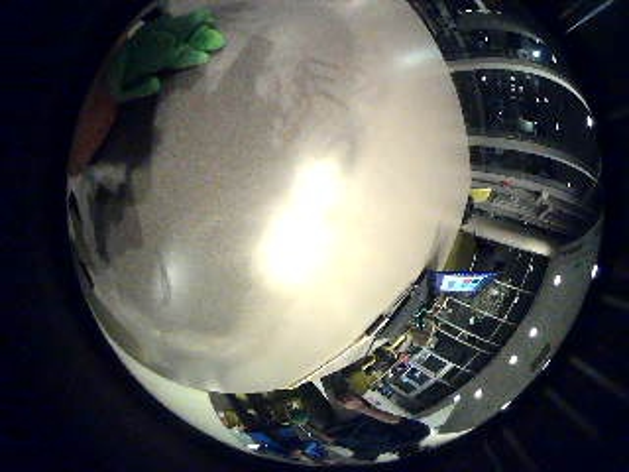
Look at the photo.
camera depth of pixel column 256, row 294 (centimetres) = 10.0
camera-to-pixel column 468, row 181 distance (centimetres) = 63.2
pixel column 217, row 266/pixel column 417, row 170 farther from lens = pixel column 417, row 170
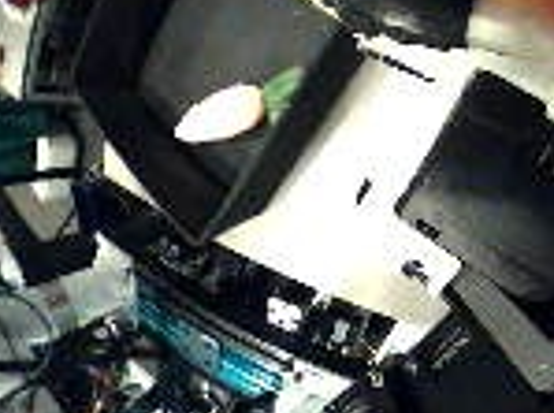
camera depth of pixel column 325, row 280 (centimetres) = 40.3
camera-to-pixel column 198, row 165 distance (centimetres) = 43.4
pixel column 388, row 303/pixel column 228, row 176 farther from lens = pixel column 228, row 176
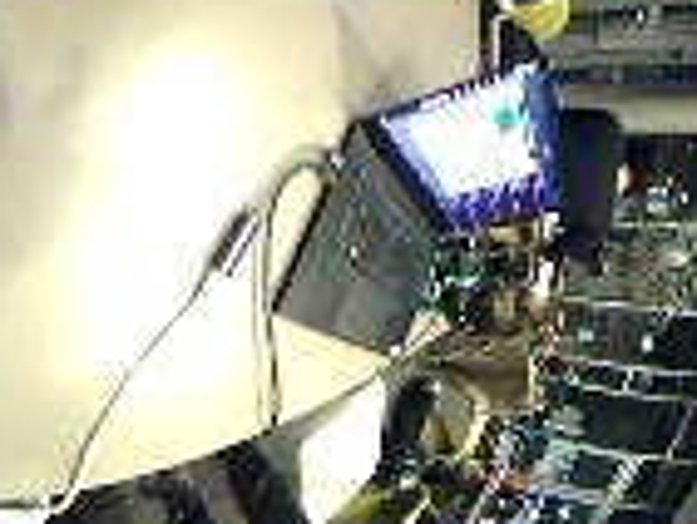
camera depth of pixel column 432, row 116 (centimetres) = 43.1
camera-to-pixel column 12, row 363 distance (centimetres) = 20.2
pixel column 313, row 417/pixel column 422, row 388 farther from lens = pixel column 422, row 388
